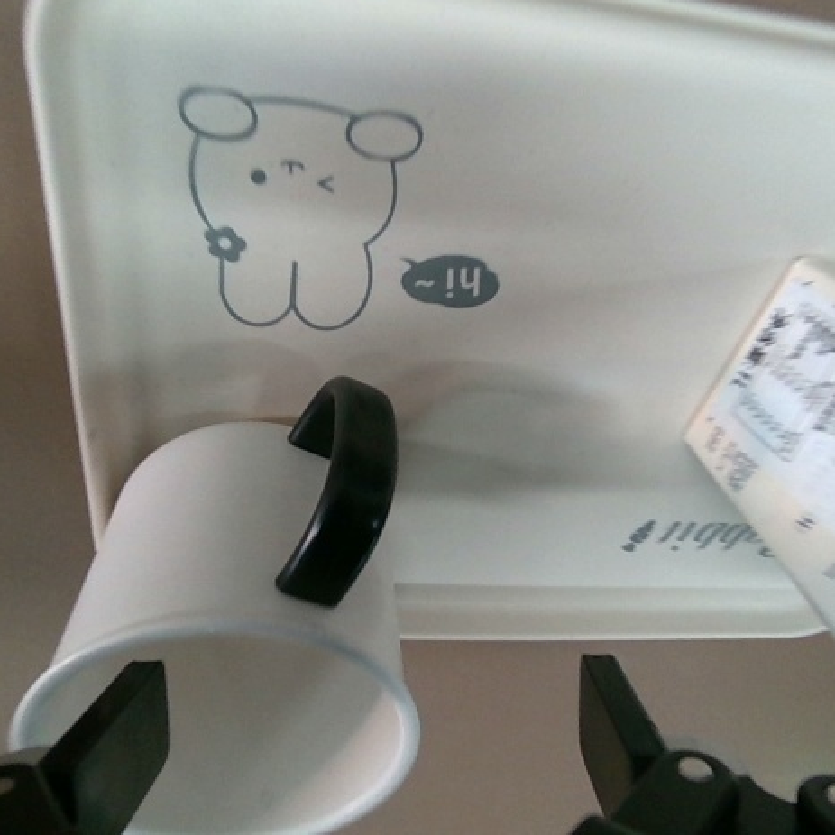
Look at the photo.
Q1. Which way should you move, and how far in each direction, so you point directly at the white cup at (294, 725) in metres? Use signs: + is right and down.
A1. -0.027, 0.035

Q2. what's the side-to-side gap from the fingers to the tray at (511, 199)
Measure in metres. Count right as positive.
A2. 0.034

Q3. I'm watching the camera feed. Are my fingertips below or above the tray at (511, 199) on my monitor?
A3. below

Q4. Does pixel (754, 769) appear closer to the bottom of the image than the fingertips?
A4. yes

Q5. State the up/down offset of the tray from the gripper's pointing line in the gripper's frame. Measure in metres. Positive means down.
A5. -0.117

